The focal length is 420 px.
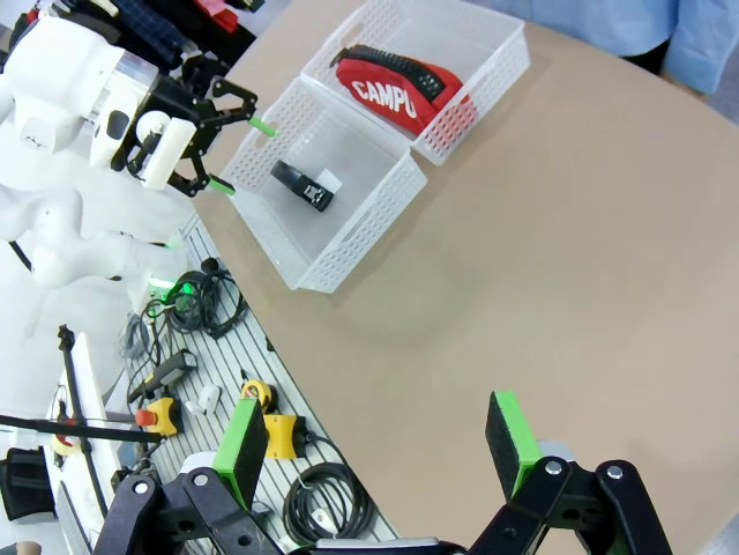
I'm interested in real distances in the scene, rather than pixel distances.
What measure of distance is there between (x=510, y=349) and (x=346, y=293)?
22.2 centimetres

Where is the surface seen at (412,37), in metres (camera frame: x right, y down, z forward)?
(0.068, -0.396, 0.590)

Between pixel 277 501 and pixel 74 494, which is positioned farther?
pixel 74 494

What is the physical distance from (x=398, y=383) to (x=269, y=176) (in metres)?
0.42

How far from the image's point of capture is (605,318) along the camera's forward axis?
0.36 m

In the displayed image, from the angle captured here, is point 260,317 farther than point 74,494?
No

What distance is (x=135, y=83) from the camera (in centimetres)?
35.6

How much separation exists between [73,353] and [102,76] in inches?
44.12

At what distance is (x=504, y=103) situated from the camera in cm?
47.8

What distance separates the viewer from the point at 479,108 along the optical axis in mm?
470

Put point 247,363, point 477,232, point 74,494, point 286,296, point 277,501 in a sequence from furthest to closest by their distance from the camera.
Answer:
point 74,494 → point 247,363 → point 277,501 → point 286,296 → point 477,232

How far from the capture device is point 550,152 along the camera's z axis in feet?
1.41

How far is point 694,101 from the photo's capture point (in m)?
0.34

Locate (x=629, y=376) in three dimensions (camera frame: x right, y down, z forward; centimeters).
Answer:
(24.2, 8.5, 33.5)

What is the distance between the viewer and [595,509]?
84 mm

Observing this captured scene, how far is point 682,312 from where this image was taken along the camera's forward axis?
319mm

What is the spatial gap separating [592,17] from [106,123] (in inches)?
23.26
